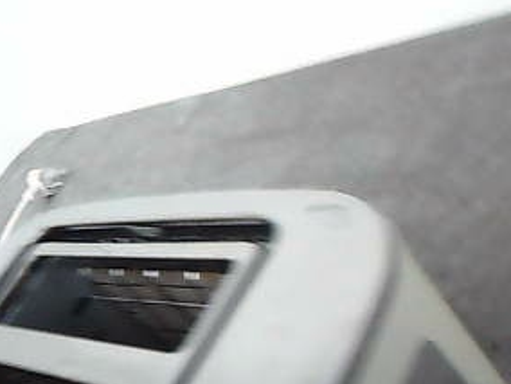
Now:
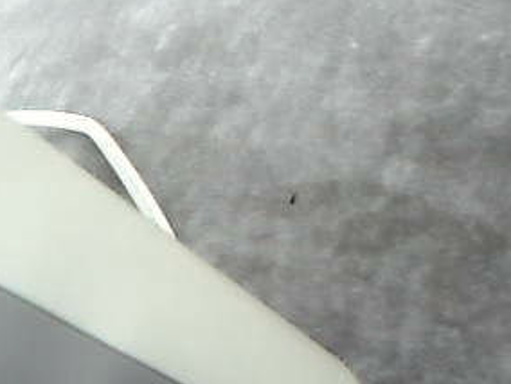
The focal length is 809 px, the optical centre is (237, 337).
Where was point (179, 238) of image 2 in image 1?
hidden
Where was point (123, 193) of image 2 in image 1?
hidden
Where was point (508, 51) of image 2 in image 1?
out of view
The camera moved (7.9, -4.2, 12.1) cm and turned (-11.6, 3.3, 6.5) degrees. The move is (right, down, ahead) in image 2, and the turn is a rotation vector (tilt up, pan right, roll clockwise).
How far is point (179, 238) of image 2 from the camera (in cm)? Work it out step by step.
Same point in image 1: hidden, so can't triangulate
Depth ~ 30.3 cm
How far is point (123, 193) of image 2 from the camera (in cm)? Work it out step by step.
Same point in image 1: hidden, so can't triangulate
Depth ~ 33.5 cm
